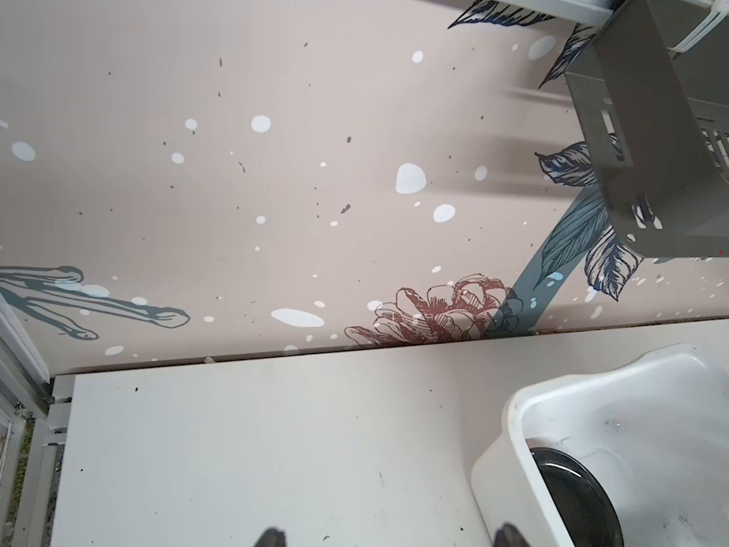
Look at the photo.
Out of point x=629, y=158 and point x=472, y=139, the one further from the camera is point x=472, y=139.
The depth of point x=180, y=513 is 39.0 centimeters.
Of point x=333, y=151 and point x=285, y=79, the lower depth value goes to point x=285, y=79.
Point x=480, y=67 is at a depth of 31.7 centimeters.
